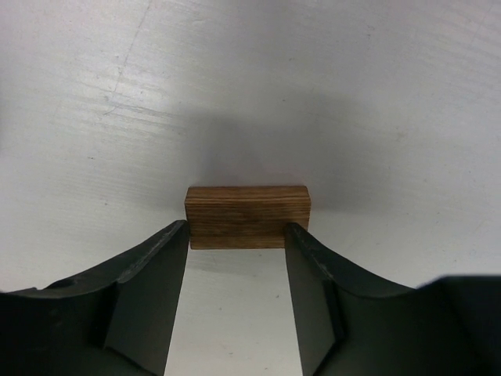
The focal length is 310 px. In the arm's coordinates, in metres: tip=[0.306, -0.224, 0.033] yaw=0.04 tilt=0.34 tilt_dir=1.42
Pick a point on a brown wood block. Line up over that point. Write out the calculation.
Brown wood block: at (247, 211)
Spot straight below the gripper: (236, 227)
Error right in the picture ≈ 0.005 m
Error up in the picture ≈ 0.010 m
Picture right, in the arm's axes = (cos(yaw), sin(yaw)) = (cos(0.04), sin(0.04)) = (0.999, 0.040)
Picture up, in the arm's axes = (-sin(yaw), cos(yaw)) = (-0.040, 0.999)
Move = error right × picture right + error up × picture up = 0.005 × (0.999, 0.040) + 0.010 × (-0.040, 0.999) = (0.005, 0.010) m
Target = tip + move = (0.306, -0.224) + (0.005, 0.010) = (0.311, -0.214) m
Distance to move = √(0.005² + 0.010²) = 0.011 m
Lined up to begin with (within 0.02 m)? 0.011 < 0.02, so yes
